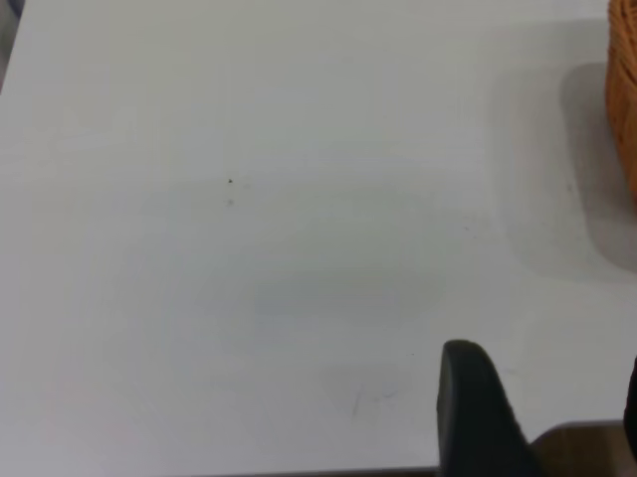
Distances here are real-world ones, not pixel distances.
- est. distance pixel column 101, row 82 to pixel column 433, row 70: 29.7 cm
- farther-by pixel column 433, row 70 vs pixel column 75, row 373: 12.1 cm
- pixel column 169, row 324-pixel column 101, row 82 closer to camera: pixel column 169, row 324
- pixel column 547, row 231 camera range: 47.3 cm
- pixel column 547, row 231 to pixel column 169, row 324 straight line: 29.4 cm
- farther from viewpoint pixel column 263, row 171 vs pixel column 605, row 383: pixel column 263, row 171
